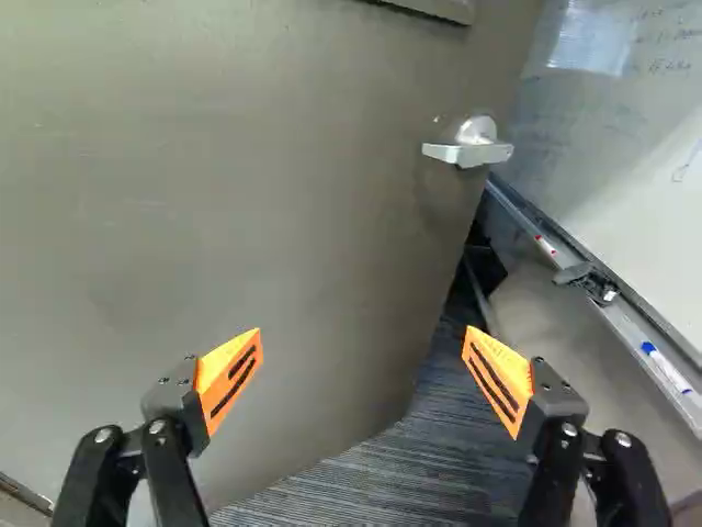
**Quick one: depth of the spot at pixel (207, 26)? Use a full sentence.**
Relative to the camera, the spot at pixel (207, 26) sits at a depth of 237 mm.

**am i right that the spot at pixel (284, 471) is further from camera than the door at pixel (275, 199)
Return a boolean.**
true

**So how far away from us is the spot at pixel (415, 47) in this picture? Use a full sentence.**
Relative to the camera, the spot at pixel (415, 47) sits at a depth of 334 mm.

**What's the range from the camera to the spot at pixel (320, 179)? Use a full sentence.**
The photo places the spot at pixel (320, 179) at a depth of 370 mm.

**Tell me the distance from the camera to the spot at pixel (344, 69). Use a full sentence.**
The distance from the camera to the spot at pixel (344, 69) comes out to 310 mm.

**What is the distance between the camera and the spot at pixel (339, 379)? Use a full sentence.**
The depth of the spot at pixel (339, 379) is 669 mm.

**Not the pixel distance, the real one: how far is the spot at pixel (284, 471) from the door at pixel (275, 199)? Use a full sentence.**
The Euclidean distance from the spot at pixel (284, 471) to the door at pixel (275, 199) measures 875 mm.

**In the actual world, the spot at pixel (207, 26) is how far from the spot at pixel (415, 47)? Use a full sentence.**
The Euclidean distance from the spot at pixel (207, 26) to the spot at pixel (415, 47) measures 243 mm.

